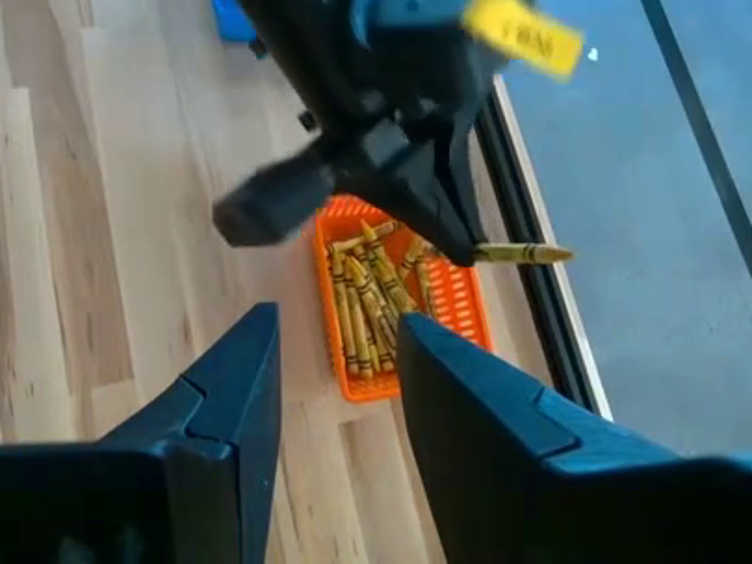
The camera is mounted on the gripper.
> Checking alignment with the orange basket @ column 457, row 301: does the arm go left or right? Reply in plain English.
To reach the orange basket @ column 457, row 301, the hand has to go right.
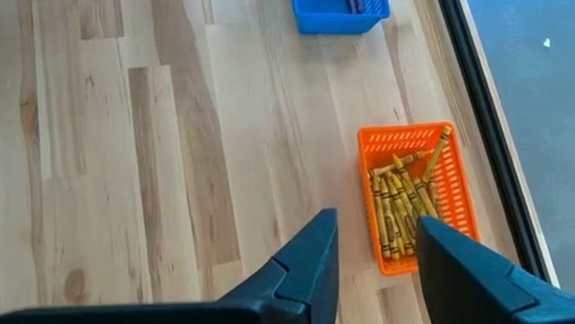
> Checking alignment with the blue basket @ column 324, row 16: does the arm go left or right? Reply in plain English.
To reach the blue basket @ column 324, row 16, the hand has to go left.
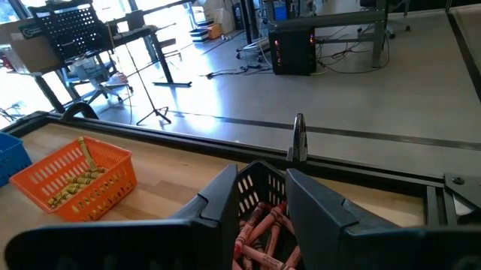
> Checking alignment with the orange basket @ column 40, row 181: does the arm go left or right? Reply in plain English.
To reach the orange basket @ column 40, row 181, the hand has to go left.
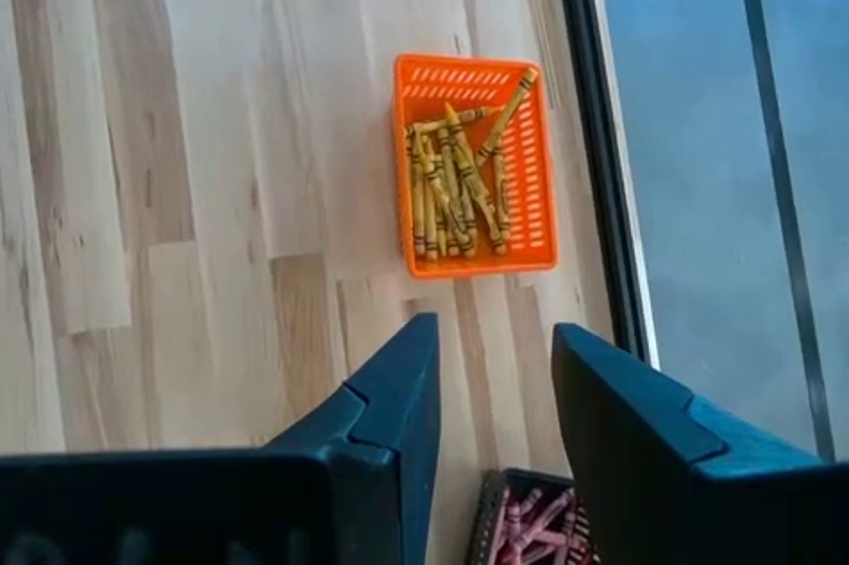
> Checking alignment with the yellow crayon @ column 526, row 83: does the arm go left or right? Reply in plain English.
To reach the yellow crayon @ column 526, row 83, the hand has to go right.
